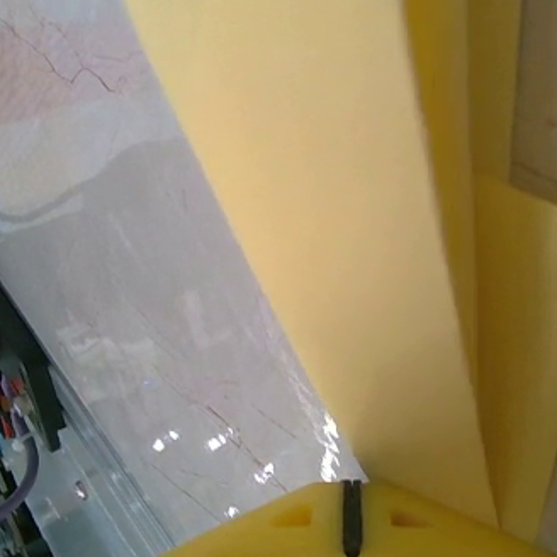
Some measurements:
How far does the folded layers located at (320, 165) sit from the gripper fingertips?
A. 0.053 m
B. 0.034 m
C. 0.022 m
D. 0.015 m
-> A. 0.053 m
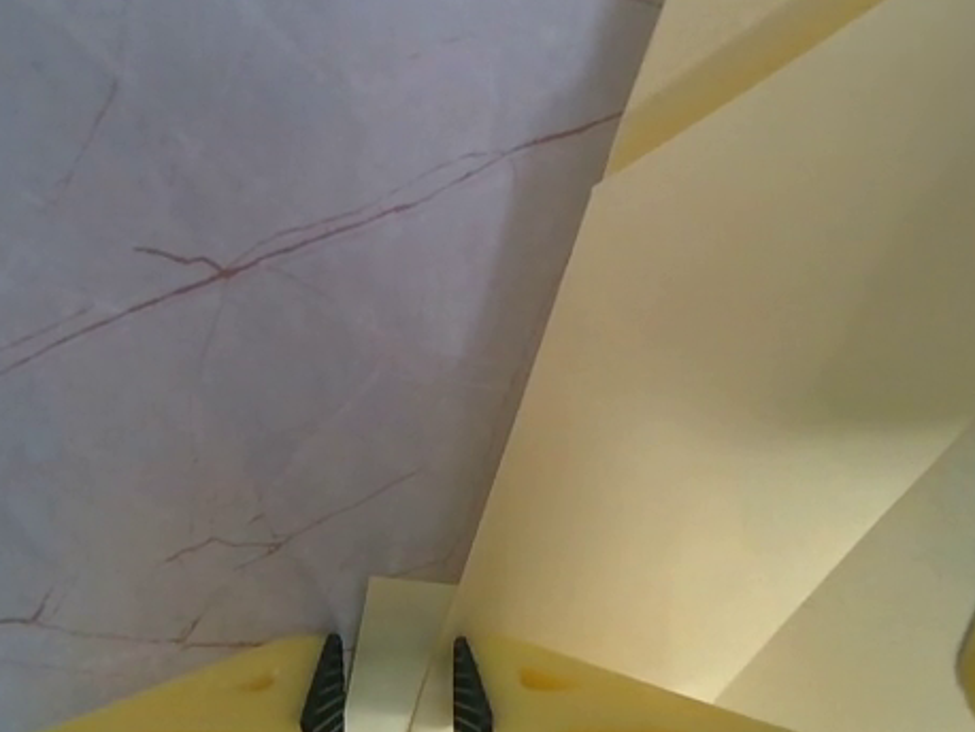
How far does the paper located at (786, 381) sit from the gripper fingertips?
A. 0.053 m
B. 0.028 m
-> A. 0.053 m
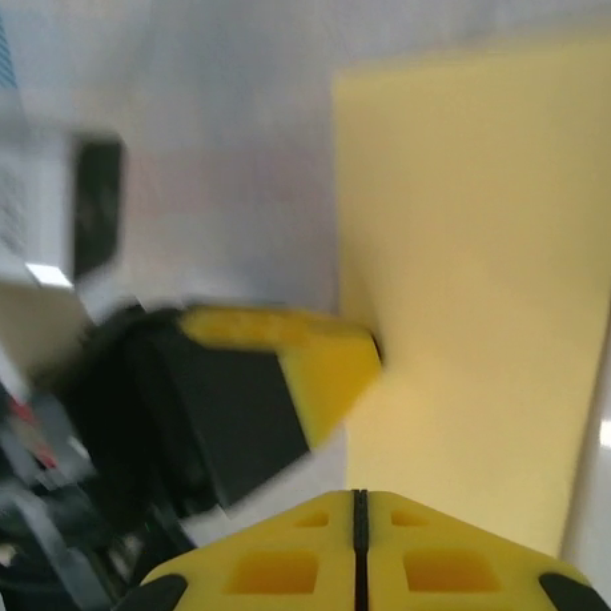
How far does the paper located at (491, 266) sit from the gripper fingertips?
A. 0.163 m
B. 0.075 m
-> B. 0.075 m
